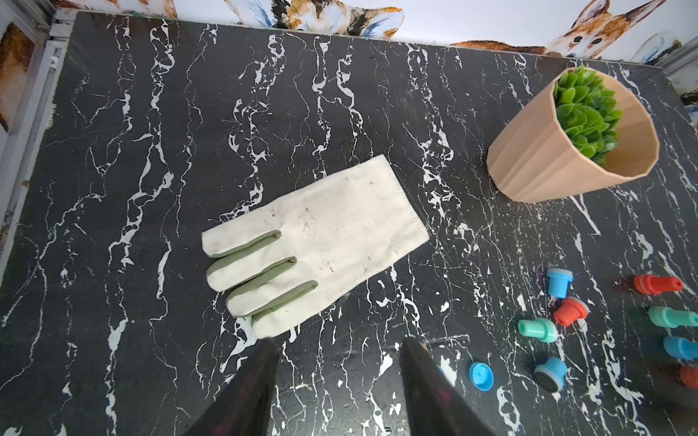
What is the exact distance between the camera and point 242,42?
37.1 cm

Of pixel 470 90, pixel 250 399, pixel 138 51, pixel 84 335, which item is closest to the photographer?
pixel 250 399

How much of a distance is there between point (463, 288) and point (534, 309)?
106 millimetres

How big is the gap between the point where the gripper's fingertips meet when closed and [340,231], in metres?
0.210

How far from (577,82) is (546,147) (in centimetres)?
7.7

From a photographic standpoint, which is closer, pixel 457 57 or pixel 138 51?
pixel 138 51

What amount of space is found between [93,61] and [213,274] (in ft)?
1.051

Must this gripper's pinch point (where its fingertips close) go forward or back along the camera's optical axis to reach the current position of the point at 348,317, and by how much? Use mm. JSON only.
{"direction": "forward", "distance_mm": 190}

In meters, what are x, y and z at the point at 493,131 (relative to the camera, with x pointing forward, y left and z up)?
(0.404, -0.252, 0.127)

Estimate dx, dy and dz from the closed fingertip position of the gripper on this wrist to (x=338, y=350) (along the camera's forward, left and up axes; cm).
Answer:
(17.9, 0.4, -9.4)

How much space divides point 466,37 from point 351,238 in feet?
1.459

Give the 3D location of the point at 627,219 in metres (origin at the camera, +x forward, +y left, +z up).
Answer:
(0.397, -0.467, -0.011)

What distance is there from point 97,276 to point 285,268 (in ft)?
0.636

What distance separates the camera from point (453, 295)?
1.029 feet

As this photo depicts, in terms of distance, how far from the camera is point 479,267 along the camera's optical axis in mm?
331

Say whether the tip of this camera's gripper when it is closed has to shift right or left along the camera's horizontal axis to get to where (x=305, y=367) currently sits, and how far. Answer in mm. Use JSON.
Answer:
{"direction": "left", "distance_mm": 39}

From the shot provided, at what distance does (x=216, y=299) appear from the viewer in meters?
0.268

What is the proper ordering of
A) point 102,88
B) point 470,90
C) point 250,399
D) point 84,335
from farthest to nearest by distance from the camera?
point 470,90 > point 102,88 > point 84,335 > point 250,399

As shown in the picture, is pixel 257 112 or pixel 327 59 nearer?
pixel 257 112

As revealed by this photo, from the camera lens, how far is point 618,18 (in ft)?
1.501

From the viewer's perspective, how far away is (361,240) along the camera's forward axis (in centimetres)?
30.7

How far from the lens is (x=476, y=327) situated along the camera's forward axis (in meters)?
0.307

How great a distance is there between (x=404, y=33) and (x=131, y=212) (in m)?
0.500

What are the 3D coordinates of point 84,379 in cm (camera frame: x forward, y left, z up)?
(23.1, 24.4, -14.8)

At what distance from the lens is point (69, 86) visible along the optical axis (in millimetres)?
308

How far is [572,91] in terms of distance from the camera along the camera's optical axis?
26.5 centimetres

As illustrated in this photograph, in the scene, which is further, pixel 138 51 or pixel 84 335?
pixel 138 51
